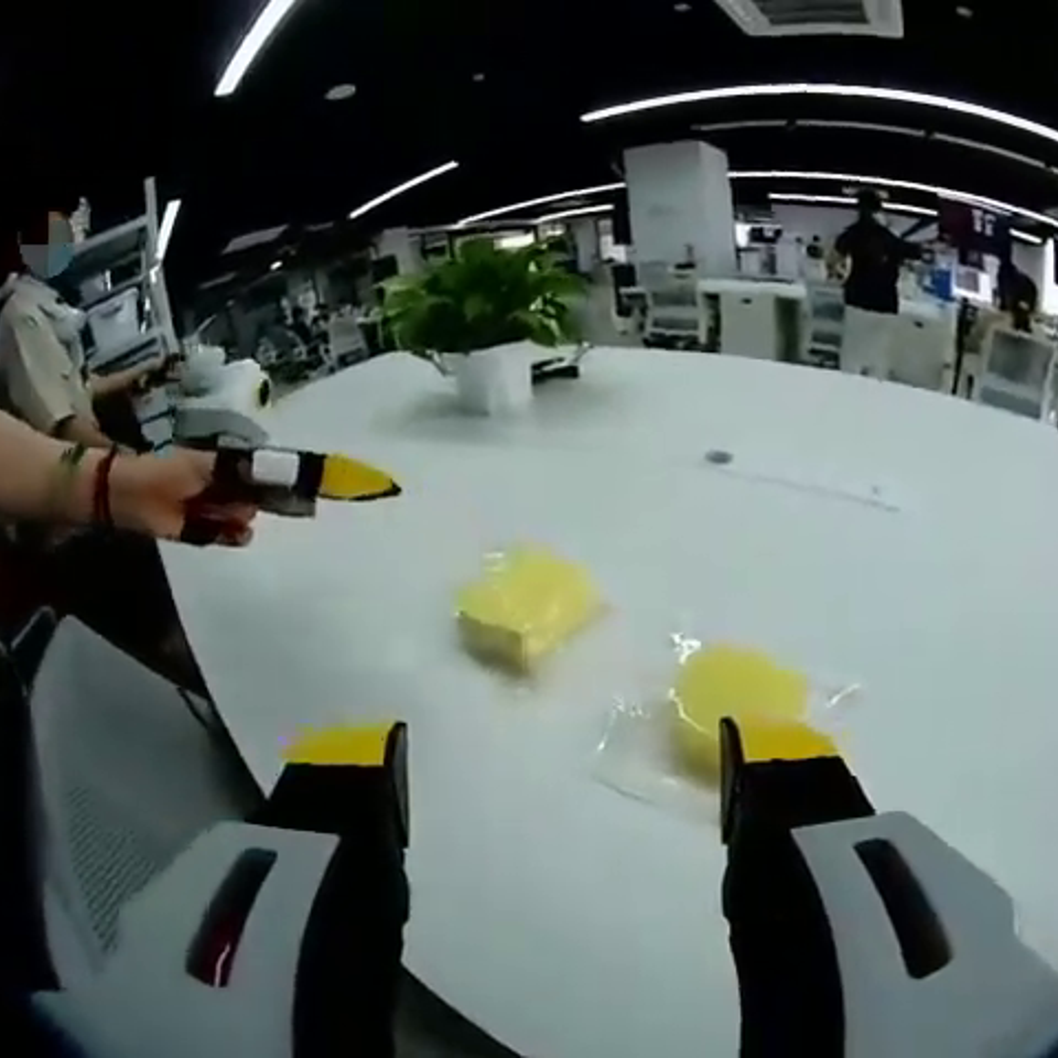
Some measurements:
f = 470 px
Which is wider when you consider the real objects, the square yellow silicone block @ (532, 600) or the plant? The plant
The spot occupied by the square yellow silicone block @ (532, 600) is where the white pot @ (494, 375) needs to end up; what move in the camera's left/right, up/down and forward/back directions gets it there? 9.9 cm right, 31.9 cm down, 46.4 cm back
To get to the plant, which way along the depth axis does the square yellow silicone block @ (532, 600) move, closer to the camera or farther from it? Farther
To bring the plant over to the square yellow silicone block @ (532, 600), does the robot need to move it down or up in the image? Down
